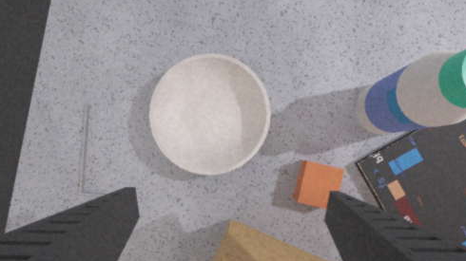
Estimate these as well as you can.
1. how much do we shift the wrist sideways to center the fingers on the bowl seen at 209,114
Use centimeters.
left 2.0 cm
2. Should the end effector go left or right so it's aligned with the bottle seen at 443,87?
right
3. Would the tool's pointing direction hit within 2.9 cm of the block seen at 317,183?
no
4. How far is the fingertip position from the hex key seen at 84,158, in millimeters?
159 mm
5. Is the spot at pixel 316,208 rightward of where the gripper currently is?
yes
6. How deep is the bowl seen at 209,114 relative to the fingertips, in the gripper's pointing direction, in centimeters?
9.7 cm
